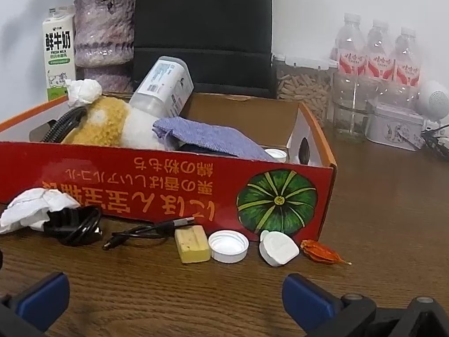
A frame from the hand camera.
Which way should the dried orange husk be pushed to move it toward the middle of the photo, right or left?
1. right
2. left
2
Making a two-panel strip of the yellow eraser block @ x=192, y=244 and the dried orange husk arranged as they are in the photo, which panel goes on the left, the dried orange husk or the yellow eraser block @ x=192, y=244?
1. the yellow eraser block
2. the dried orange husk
1
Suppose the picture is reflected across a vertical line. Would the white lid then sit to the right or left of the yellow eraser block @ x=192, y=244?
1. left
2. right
1
